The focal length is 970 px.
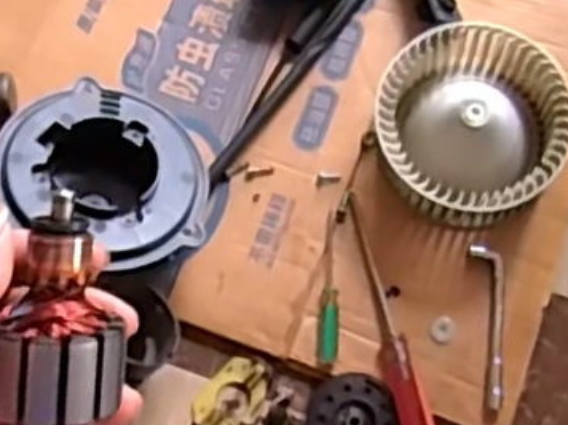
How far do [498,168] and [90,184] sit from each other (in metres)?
0.311

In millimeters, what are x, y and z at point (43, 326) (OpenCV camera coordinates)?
(-81, 38, 335)

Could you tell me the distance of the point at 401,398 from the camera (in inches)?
28.31

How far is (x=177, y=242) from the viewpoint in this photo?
71.6cm

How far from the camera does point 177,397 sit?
2.453ft

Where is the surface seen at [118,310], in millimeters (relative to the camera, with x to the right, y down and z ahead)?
(-62, 36, 369)

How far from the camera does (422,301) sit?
29.58 inches

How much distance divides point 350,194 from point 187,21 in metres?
0.204

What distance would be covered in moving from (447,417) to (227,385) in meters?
0.166

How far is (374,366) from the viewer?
738 mm

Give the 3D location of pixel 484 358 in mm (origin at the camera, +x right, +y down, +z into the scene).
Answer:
(149, 108, 736)

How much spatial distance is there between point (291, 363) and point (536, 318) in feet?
0.616

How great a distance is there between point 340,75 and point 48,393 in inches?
20.14

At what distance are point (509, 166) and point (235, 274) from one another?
0.224 metres

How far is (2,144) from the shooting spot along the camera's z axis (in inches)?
27.91

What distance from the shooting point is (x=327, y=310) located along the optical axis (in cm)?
74.7

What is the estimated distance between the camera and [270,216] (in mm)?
766

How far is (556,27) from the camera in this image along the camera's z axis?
0.784 metres
